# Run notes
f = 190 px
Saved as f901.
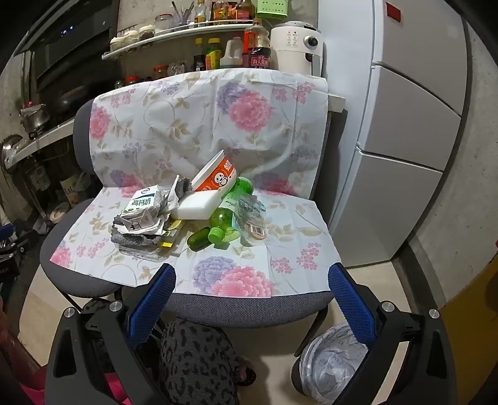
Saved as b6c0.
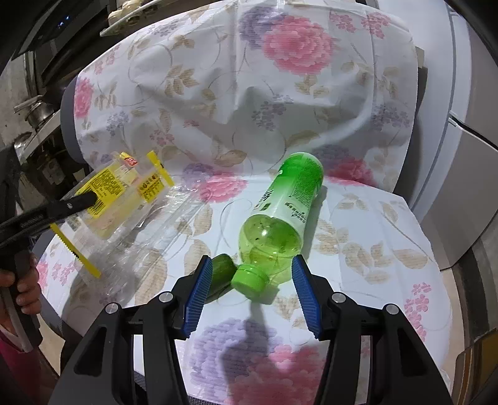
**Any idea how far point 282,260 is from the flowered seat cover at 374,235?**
0.139 m

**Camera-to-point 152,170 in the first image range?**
0.520 m

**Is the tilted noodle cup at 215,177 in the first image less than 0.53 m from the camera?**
yep

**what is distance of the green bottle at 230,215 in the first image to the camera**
0.395 m

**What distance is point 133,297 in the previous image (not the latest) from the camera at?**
0.071 m

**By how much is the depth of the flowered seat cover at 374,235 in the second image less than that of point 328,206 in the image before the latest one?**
0.484 m

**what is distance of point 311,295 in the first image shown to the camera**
0.304 m

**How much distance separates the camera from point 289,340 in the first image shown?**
0.618 m

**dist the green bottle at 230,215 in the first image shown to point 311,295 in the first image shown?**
0.224 m

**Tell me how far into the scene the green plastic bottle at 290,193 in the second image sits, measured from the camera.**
0.209 m

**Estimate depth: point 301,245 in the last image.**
0.184 m

